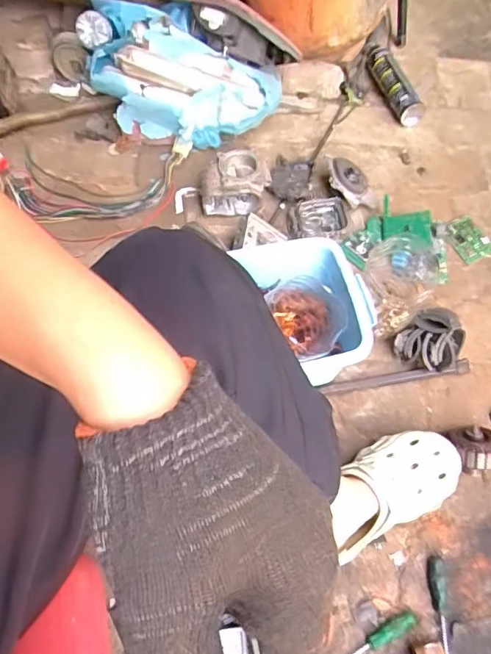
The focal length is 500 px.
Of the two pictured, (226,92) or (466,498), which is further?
(226,92)

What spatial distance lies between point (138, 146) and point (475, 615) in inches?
37.80

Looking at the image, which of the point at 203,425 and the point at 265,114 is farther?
the point at 265,114

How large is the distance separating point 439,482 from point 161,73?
0.82 metres

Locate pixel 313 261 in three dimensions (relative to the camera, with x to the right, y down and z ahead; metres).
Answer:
(0.097, -0.093, 0.713)

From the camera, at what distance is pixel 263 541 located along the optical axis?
152mm

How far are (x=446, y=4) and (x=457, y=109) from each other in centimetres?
29.8

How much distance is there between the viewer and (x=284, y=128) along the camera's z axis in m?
0.99

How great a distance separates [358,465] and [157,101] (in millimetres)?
730

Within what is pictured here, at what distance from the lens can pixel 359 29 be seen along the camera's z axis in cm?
96.5

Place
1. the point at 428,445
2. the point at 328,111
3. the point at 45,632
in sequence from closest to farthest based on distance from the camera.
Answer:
1. the point at 45,632
2. the point at 428,445
3. the point at 328,111

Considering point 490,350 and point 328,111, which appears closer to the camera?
point 490,350

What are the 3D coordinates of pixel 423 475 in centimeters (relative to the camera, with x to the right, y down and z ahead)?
(23.1, 19.2, 64.5)

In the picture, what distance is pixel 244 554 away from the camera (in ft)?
0.49

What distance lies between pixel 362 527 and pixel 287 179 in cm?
61.1

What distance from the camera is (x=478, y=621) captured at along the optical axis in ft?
2.10

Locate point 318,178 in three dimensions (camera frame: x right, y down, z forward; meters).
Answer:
(0.133, -0.270, 0.902)

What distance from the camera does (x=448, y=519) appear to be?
2.275 feet

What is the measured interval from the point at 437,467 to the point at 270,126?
701 mm

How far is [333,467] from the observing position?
563 millimetres

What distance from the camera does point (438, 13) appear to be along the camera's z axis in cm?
110.0

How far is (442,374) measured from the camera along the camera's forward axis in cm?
77.1

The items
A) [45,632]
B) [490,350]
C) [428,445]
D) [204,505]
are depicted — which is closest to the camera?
[204,505]
